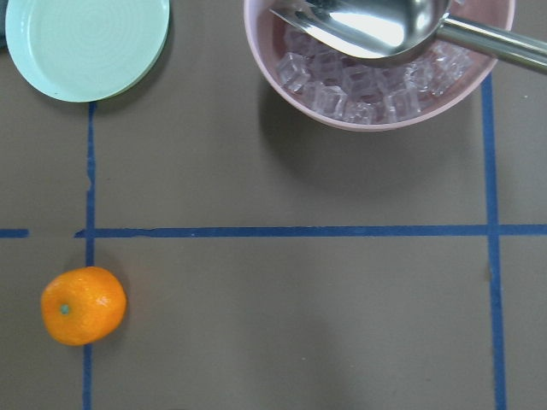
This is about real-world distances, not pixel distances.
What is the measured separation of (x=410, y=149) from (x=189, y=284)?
25.8cm

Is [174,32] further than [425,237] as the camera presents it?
Yes

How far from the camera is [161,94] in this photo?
421 mm

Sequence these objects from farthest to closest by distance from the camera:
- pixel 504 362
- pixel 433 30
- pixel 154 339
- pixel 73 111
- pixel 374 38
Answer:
pixel 73 111, pixel 154 339, pixel 504 362, pixel 374 38, pixel 433 30

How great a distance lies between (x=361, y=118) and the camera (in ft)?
1.11

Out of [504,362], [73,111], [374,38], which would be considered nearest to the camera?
[374,38]

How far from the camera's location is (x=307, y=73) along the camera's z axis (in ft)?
1.15

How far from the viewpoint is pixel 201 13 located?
42.1 centimetres

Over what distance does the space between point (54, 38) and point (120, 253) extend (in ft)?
0.83

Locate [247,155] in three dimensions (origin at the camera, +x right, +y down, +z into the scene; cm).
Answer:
(-2.8, -5.0, 40.4)

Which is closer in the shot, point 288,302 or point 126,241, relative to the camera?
point 288,302

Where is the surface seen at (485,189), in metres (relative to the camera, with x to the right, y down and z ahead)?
(0.199, -0.014, 0.373)

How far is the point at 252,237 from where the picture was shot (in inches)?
15.70

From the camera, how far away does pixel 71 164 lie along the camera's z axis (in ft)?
1.41

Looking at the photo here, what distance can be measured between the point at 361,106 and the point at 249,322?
23.2 cm

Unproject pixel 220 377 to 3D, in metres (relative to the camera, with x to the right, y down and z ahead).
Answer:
(-0.054, 0.173, 0.395)

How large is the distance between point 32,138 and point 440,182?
17.13 inches

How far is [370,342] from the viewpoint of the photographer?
0.38 m

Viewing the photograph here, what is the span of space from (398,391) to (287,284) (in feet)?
0.47

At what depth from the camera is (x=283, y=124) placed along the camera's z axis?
1.317 feet

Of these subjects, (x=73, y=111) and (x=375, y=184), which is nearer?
(x=375, y=184)

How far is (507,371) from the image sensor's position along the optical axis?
0.36m

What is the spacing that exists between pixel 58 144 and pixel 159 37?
161 mm
